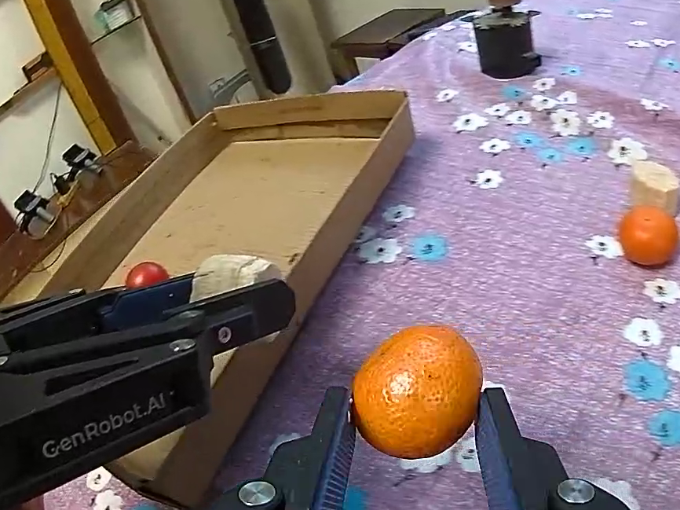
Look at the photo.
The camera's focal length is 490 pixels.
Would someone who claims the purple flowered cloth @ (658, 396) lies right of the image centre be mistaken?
No
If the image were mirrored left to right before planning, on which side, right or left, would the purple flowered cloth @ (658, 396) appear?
Left
